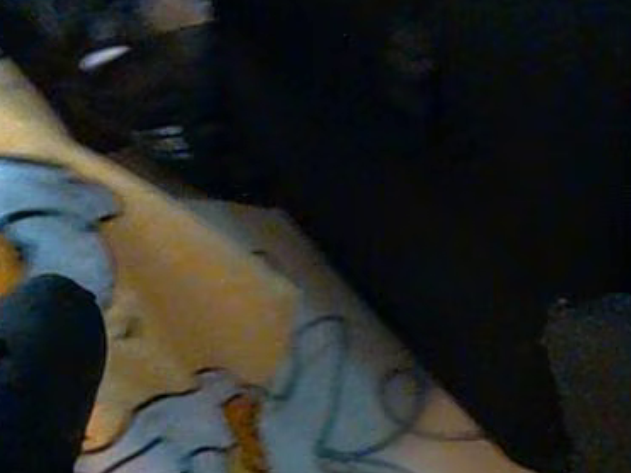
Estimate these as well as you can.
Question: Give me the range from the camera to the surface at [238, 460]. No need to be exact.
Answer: That's 0.67 metres.

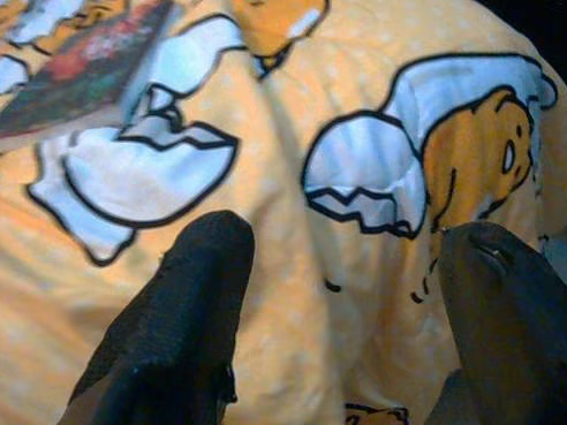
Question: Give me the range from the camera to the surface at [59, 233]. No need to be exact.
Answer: That's 0.31 metres.

